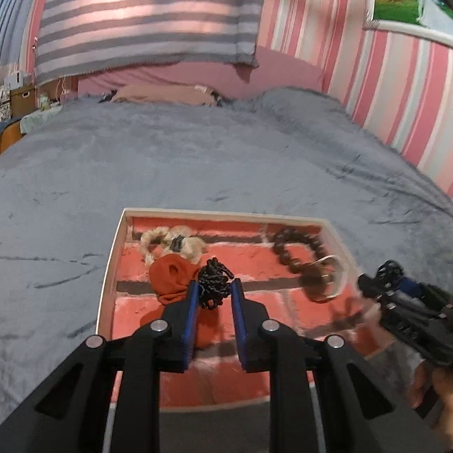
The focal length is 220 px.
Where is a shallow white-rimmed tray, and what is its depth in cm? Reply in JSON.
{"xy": [114, 252], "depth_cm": 22.5}
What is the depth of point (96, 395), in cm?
4.2
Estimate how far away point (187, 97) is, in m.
1.182
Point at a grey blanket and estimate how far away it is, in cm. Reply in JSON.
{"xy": [178, 157], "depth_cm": 50.5}
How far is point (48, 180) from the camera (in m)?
0.358
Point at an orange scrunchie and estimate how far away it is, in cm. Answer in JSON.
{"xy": [171, 279], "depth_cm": 18.9}
